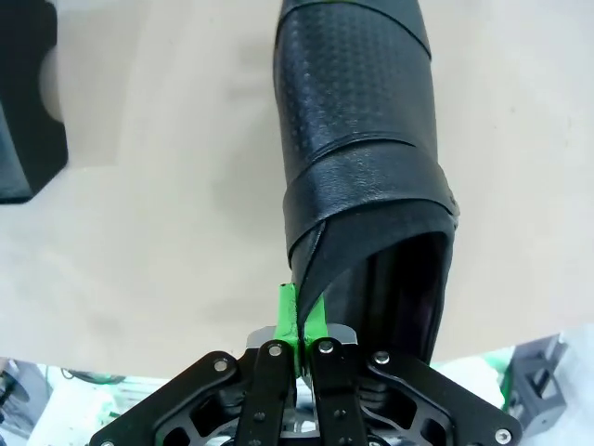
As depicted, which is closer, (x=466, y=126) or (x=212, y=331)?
(x=466, y=126)

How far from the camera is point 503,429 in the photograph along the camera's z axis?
0.065 m

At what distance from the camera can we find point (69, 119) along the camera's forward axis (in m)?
0.257

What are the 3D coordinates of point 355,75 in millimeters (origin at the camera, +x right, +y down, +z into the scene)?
(23, -61, 120)

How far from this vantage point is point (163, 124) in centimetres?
26.3

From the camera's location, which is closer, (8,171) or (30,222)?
(8,171)

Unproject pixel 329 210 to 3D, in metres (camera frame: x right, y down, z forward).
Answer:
(0.010, -0.008, 0.109)

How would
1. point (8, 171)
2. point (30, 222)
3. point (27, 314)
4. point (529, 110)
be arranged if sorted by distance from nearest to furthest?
point (8, 171) → point (529, 110) → point (30, 222) → point (27, 314)

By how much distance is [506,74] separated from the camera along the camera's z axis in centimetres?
23.6

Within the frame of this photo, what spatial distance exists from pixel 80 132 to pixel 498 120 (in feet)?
1.269

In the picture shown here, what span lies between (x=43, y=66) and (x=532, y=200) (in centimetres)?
50.7

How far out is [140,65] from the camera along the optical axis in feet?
0.788

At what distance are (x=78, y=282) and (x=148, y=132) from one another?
0.204 meters

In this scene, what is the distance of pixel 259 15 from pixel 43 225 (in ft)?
1.024

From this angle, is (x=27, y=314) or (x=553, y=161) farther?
(x=27, y=314)

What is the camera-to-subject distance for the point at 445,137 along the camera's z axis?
0.264 m

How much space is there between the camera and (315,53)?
12.5 centimetres

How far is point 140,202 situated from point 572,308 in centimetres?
54.2

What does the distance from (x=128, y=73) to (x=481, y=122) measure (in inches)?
12.23

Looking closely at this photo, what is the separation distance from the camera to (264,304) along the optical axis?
1.103 feet

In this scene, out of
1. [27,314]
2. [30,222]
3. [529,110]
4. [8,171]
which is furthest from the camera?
[27,314]

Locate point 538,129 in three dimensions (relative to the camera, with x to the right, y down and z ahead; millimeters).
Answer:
(232, -100, 255)

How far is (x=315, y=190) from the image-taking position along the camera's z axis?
4.55 inches
